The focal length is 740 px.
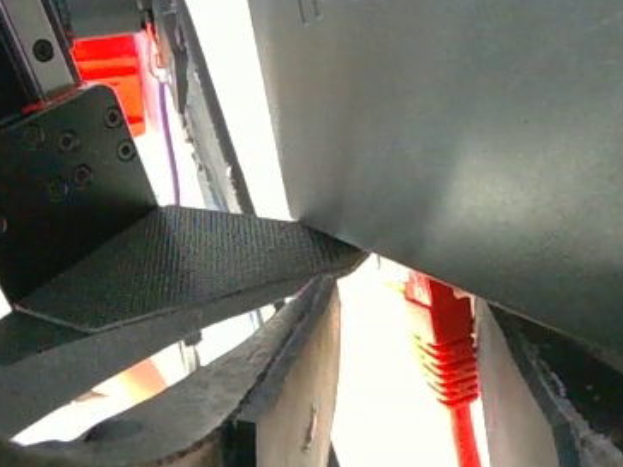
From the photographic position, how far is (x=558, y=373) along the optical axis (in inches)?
3.54

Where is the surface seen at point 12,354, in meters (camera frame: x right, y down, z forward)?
(-0.064, 0.026, 0.172)

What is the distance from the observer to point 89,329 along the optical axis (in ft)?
0.565

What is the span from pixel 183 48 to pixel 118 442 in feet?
1.479

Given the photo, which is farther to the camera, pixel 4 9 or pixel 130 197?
pixel 130 197

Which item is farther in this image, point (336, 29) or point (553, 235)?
point (336, 29)

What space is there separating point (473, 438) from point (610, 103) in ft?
0.358

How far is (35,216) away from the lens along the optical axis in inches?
7.66

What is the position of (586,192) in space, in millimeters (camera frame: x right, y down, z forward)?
(29, -4, 74)

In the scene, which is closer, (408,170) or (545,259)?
(545,259)

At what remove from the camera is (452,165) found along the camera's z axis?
10.1 centimetres

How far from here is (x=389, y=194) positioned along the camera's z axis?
12.5cm

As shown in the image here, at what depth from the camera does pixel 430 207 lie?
0.367ft

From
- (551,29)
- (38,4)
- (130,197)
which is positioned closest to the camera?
(551,29)

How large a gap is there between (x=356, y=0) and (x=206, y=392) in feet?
0.214

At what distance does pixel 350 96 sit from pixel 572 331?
6.3cm

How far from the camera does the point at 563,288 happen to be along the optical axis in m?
0.084

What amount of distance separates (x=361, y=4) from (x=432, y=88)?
0.080 feet

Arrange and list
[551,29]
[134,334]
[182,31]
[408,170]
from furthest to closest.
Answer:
1. [182,31]
2. [134,334]
3. [408,170]
4. [551,29]

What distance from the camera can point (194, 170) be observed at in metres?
0.594

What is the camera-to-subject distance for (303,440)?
103mm

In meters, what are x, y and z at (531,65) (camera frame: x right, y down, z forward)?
(0.024, -0.018, 0.077)
